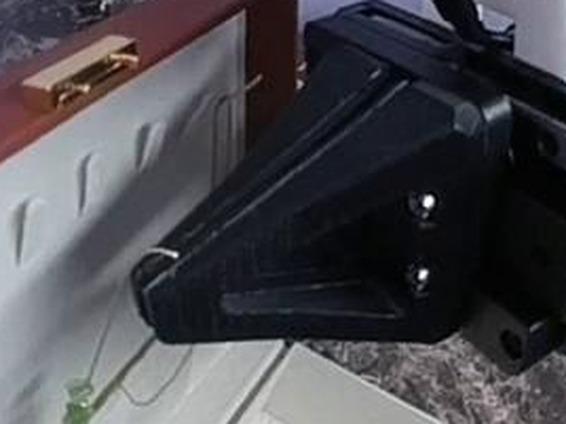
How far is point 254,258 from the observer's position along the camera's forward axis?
0.155m

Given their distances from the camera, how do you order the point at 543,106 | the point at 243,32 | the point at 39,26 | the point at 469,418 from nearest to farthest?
the point at 543,106, the point at 243,32, the point at 469,418, the point at 39,26

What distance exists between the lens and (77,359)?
21.4cm

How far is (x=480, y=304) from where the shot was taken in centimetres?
17.7

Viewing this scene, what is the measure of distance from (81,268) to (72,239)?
1.3cm

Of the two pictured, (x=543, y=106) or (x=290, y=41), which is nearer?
(x=543, y=106)

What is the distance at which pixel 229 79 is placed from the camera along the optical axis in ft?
0.818

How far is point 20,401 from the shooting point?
191 mm

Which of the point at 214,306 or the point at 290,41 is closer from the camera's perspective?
the point at 214,306

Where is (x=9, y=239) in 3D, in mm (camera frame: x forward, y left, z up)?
(165, 65, -7)

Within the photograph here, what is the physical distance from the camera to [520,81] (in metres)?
0.163

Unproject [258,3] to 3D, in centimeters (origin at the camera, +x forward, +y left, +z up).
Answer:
(23.8, 0.7, 7.0)

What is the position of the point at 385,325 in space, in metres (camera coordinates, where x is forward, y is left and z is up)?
(0.176, -0.025, -0.028)

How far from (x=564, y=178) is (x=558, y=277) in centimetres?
2.2

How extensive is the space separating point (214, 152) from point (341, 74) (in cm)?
9.2

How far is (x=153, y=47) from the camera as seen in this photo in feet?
0.573

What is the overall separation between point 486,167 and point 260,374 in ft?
0.608

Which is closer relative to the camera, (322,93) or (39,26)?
(322,93)

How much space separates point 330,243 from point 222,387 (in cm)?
14.3

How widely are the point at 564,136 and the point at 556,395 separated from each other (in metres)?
0.334

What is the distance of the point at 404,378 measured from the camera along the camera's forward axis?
0.414 meters

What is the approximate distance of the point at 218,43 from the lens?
0.233 meters

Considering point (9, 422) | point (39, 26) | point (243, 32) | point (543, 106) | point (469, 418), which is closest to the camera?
point (543, 106)
